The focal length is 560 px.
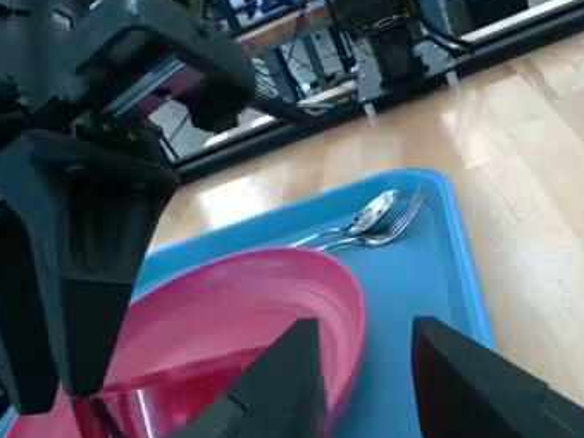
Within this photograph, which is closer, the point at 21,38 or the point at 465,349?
the point at 465,349

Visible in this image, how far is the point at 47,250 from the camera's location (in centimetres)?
17.9

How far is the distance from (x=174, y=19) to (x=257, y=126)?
2.056 feet

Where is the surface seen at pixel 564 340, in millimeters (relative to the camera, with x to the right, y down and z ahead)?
(147, 65, 289)

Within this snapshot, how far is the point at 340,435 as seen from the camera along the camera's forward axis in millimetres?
300

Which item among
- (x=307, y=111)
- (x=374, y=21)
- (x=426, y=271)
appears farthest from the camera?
(x=307, y=111)

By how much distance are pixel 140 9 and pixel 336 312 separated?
0.256 metres

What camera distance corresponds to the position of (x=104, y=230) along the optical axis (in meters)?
0.191

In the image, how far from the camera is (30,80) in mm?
192

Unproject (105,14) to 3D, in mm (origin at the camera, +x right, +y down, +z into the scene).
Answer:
(-52, -57, 161)

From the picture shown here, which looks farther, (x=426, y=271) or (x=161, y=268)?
(x=161, y=268)

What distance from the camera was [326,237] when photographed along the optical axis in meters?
0.491

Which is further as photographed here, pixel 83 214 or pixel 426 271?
pixel 426 271

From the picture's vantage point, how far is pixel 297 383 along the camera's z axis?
0.075m

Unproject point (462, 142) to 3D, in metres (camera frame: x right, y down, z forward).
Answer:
(0.167, -0.074, 0.537)

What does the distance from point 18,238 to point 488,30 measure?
2.264 ft

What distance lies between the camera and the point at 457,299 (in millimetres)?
335

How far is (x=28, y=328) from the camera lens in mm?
207

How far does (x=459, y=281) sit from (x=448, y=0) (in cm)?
228.8

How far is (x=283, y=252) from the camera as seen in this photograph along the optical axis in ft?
1.385

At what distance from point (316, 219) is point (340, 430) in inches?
9.66

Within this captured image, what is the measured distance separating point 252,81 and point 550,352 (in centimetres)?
21.8

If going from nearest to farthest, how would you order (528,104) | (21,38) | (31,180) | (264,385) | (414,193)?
(264,385) → (31,180) → (21,38) → (414,193) → (528,104)
